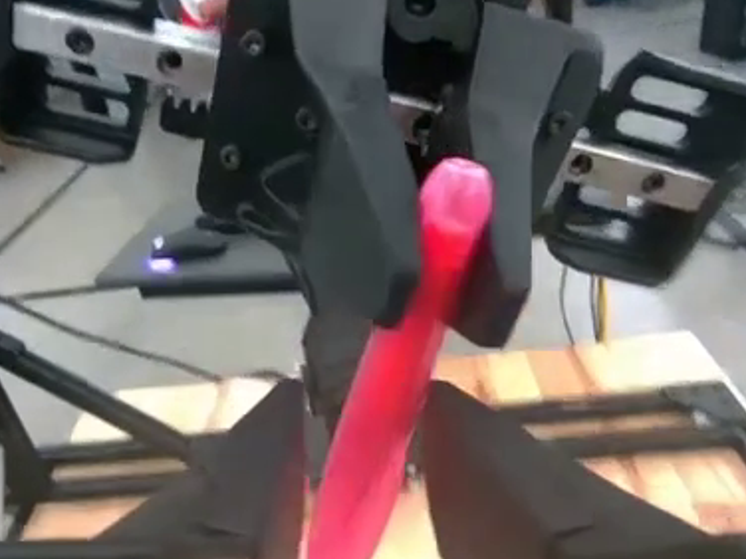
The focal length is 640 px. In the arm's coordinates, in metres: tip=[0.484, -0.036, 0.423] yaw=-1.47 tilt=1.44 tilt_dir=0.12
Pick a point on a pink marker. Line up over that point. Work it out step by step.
Pink marker: at (364, 472)
Where the gripper would land: (365, 408)
Offset right in the image ≈ -0.002 m
Offset up in the image ≈ -0.008 m
Image right, in the arm's axes = (cos(yaw), sin(yaw)) = (cos(-1.47), sin(-1.47)) = (0.101, -0.995)
Image up, in the arm's axes = (-sin(yaw), cos(yaw)) = (0.995, 0.101)
Move = offset right × image right + offset up × image up = -0.002 × (0.101, -0.995) + (-0.008) × (0.995, 0.101) = (-0.008, 0.001) m
Target = tip + move = (0.484, -0.036) + (-0.008, 0.001) = (0.476, -0.035) m
Length of the move = √((-0.008)² + 0.001²) = 0.008 m
Lined up before moving (within 0.02 m)? 0.008 < 0.02, so yes
